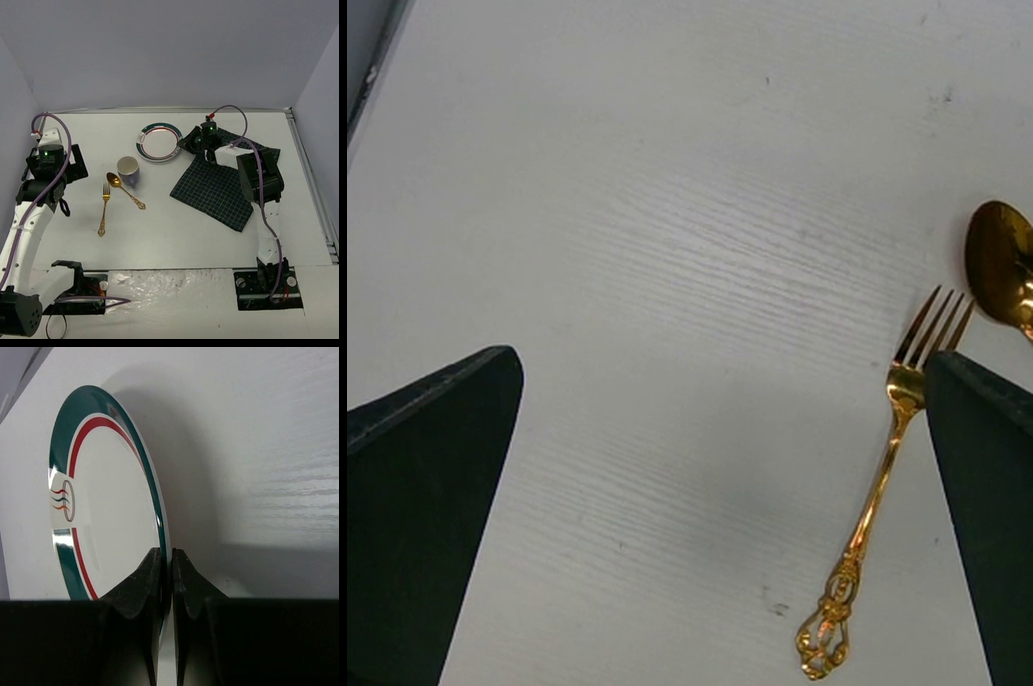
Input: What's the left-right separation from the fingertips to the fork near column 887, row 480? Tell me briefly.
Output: 75 mm right.
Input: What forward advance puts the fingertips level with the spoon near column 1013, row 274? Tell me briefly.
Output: That'd be 131 mm.
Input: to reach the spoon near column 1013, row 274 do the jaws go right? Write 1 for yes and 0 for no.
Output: 1
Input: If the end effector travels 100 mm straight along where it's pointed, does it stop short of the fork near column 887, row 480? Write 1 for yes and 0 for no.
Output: 0
